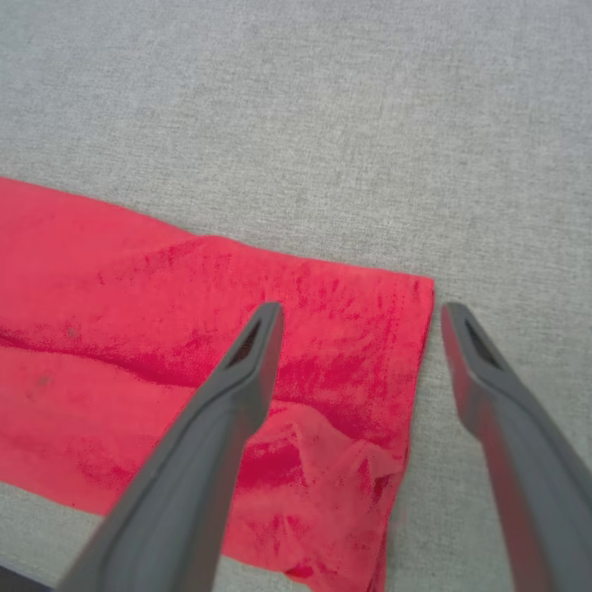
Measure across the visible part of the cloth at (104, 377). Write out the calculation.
True span ~ 13.7 cm
Opposite edges: (74, 506), (143, 216)
Span in pixels = sqrt((143 - 74)**2 + (506 - 216)**2) = 298 px
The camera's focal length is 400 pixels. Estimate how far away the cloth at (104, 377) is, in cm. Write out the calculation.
Depth = focal length * true span / span in pixels = 400 * 13.7 / 298 = 18.4 cm
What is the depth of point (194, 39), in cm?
24.3
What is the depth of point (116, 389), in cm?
17.8
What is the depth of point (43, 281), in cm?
20.0
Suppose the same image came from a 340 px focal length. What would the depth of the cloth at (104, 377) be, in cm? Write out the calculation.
Depth = focal length * true span / span in pixels = 340 * 13.7 / 298 = 15.6 cm
